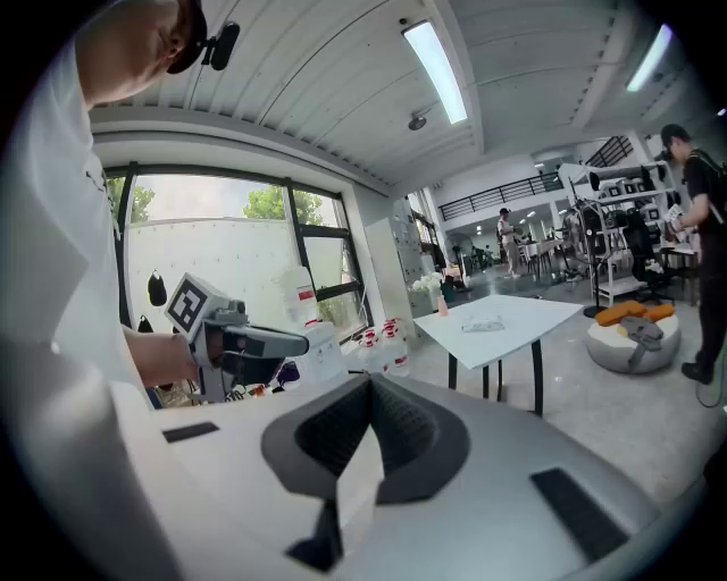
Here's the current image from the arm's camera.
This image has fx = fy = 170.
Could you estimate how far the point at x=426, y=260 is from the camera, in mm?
About 2980 mm
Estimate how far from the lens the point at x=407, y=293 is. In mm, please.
About 2209 mm
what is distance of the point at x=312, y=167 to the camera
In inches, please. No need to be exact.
About 72 in
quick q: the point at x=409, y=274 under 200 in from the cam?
Yes
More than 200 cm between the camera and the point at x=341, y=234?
Yes
